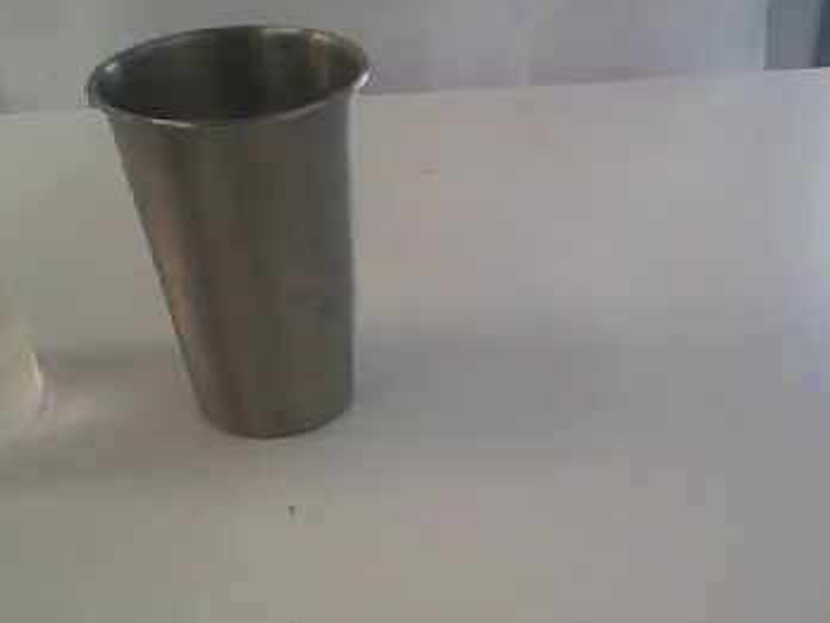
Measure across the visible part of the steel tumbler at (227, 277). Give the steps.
Physical span ≈ 14.2 cm
Endpoints: (227, 27), (227, 433)
Span in pixels = 433 − 27 = 406 px
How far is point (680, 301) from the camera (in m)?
0.498
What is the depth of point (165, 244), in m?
0.382
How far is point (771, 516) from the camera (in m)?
0.379
